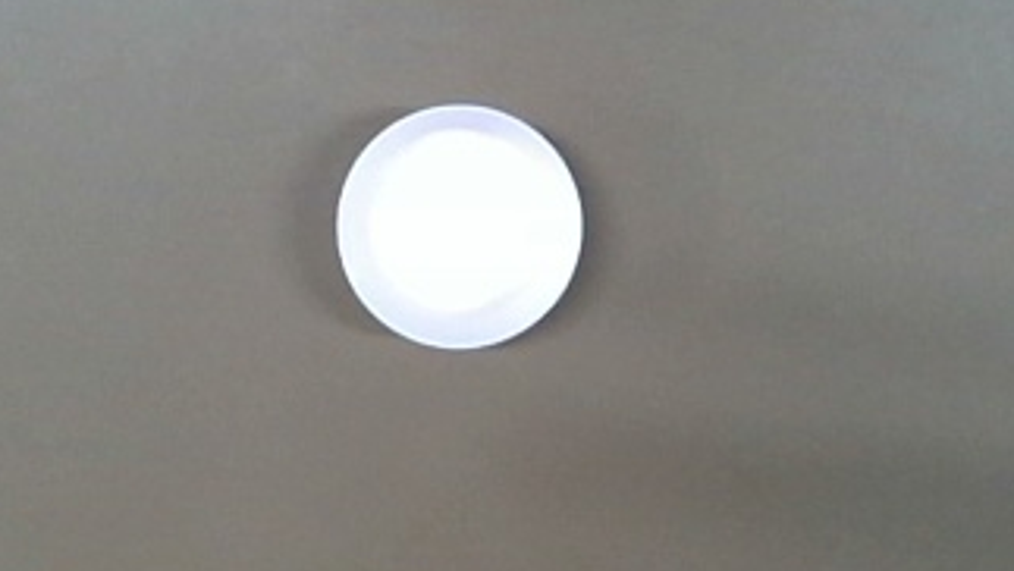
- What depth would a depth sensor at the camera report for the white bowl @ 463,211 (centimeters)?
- ~63.7 centimetres
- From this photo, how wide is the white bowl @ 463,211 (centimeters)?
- ~12.5 centimetres
